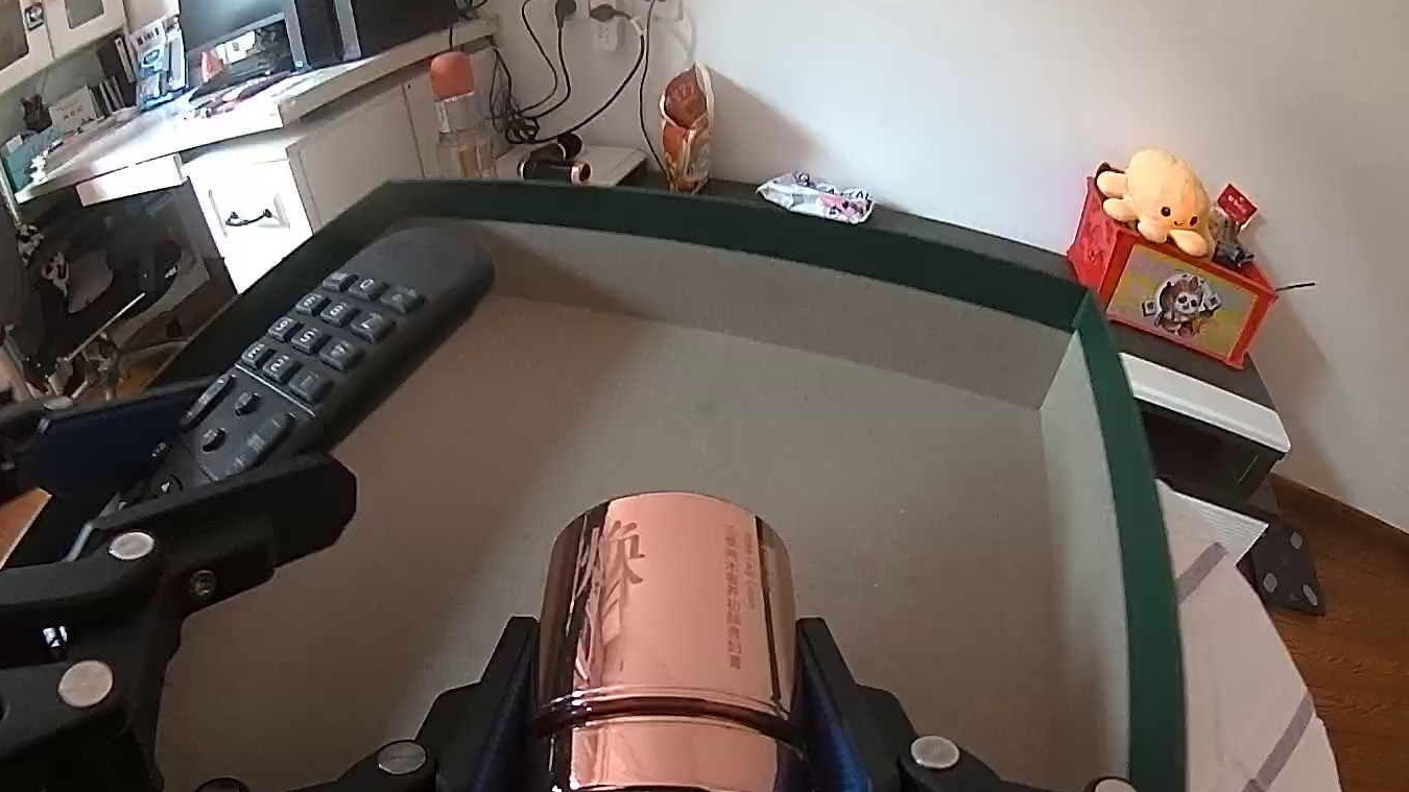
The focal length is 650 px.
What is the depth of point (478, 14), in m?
0.965
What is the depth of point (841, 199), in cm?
97.4
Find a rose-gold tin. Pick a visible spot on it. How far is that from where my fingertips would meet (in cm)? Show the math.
Where the fingertips would meet: at (666, 652), depth ≈ 12.9 cm
Rose-gold tin: at (670, 677), depth ≈ 8.4 cm
Ahead = object depth - fingertip depth = 8.4 - 12.9 = -4.5 cm
Right of the fingertips ≈ 0.0 cm
Down from the fingertips ≈ -0.9 cm
Straight-line distance = √(ahead² + right² + down²) = √((-4.5)² + 0.0² + (-0.9)²) = 4.6 cm
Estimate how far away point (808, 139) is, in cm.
98.3
